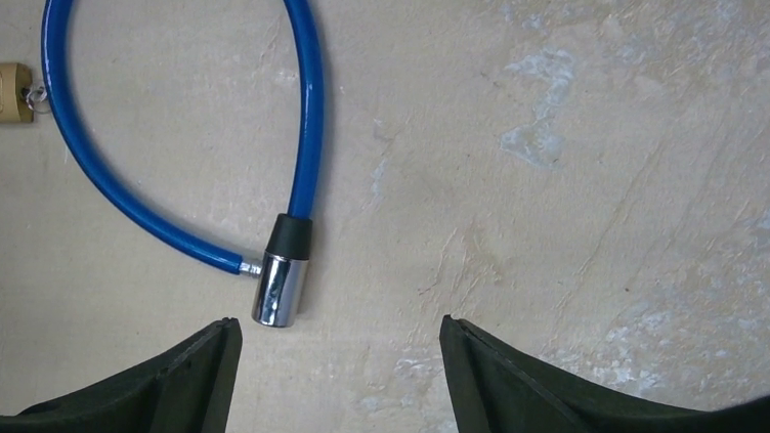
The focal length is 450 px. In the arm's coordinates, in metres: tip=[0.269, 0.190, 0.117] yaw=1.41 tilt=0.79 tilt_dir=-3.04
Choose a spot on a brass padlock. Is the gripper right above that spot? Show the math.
Brass padlock: pixel (2, 79)
Spot straight below the gripper: (390, 278)
Offset right in the image ≈ -0.243 m
Offset up in the image ≈ 0.121 m
Image right, in the arm's axes = (cos(yaw), sin(yaw)) = (cos(1.41), sin(1.41)) = (0.160, 0.987)
Image up, in the arm's axes = (-sin(yaw), cos(yaw)) = (-0.987, 0.160)
Move = offset right × image right + offset up × image up = -0.243 × (0.160, 0.987) + 0.121 × (-0.987, 0.160) = (-0.158, -0.220) m
Target = tip + move = (0.269, 0.190) + (-0.158, -0.220) = (0.111, -0.030) m
Length of the move = √((-0.158)² + (-0.220)²) = 0.271 m
Lined up (within 0.02 m)? 0.271 ≥ 0.02, so no
